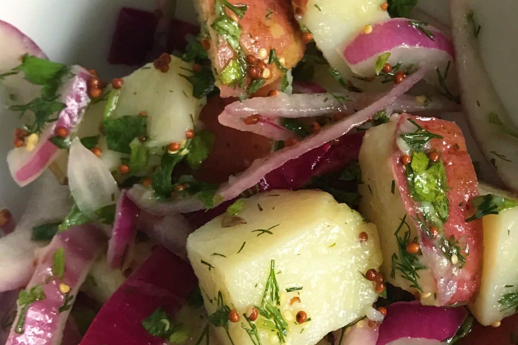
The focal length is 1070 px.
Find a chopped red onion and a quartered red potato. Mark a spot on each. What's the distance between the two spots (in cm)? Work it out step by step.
Chopped red onion: at (281, 155), depth ≈ 21.6 cm
Quartered red potato: at (423, 207), depth ≈ 21.2 cm
Difference in the image plane ≈ 3.0 cm
Depth difference = 21.6 - 21.2 = 0.4 cm
Straight-line distance = √(difference in the image plane² + depth difference²) = √(3.0² + 0.4²) = 3.0 cm
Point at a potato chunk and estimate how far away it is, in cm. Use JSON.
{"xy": [283, 274], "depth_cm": 20.8}
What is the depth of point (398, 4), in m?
0.235
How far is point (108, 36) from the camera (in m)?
0.236
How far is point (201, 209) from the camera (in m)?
0.221
